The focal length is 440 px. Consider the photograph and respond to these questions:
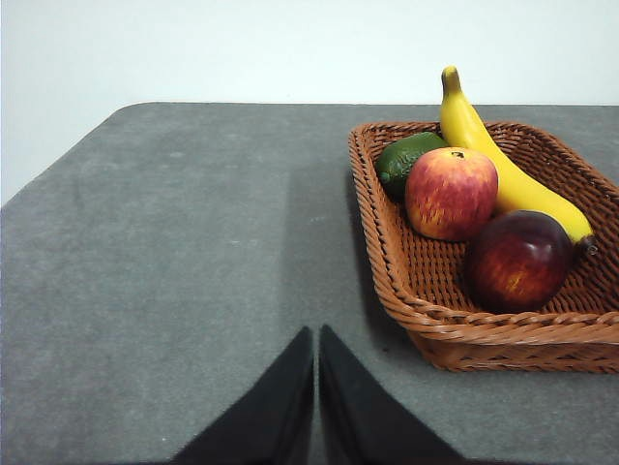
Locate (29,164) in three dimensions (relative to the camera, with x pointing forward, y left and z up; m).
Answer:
(0.725, 0.472, 0.113)

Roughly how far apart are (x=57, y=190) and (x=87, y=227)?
0.086 m

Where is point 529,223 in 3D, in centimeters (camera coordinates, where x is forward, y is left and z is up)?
(26.9, -13.0, 0.6)

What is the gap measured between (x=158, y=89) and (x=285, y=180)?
338mm

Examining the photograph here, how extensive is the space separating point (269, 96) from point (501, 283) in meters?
0.521

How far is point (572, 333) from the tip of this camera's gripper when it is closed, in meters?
0.145

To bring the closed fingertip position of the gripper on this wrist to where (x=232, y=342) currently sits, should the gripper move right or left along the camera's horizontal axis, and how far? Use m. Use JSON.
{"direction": "left", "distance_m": 0.054}

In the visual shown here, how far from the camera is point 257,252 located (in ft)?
1.170

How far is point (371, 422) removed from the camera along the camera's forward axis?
0.248 ft

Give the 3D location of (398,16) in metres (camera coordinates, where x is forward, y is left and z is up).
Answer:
(0.636, -0.118, 0.311)

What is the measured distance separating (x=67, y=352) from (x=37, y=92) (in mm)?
562

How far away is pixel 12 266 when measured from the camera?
33.2 centimetres

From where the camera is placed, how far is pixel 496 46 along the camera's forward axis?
0.665 meters

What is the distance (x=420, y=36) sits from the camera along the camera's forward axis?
65.1cm

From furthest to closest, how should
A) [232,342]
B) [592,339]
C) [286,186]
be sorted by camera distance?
[286,186]
[232,342]
[592,339]

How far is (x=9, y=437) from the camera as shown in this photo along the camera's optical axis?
21.8cm

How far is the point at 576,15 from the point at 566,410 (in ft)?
2.075

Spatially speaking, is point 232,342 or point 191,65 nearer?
point 232,342

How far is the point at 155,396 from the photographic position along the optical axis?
0.241 m

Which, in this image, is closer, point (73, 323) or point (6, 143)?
point (73, 323)

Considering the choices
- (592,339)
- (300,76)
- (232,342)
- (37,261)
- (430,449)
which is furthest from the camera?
(300,76)

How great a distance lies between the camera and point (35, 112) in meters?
0.682

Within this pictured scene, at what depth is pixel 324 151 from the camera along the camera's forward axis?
0.536m

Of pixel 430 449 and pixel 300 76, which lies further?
pixel 300 76

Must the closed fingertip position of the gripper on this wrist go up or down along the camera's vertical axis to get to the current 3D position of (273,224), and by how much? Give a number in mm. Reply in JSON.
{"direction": "up", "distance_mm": 38}

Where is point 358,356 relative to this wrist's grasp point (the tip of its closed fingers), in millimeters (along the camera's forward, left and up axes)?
(145, -24, -45)

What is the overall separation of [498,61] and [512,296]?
1.759ft
